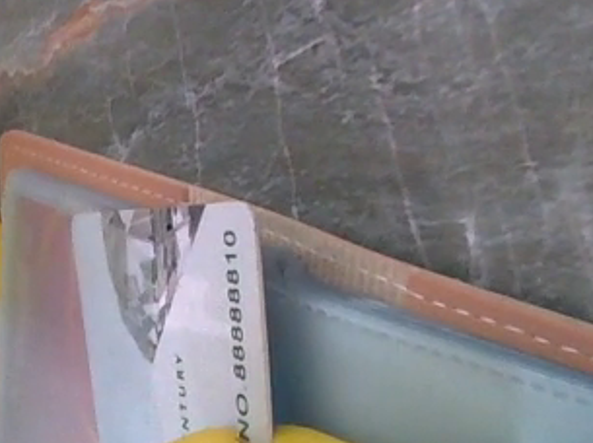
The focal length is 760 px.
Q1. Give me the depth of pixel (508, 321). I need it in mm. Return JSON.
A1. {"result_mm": 89}

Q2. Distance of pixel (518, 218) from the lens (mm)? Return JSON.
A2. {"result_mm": 86}

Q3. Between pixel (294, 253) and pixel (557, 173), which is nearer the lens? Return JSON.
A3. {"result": "pixel (557, 173)"}

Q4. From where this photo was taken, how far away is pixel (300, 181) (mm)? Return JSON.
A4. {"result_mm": 106}

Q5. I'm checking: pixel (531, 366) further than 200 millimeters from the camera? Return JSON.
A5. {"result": false}

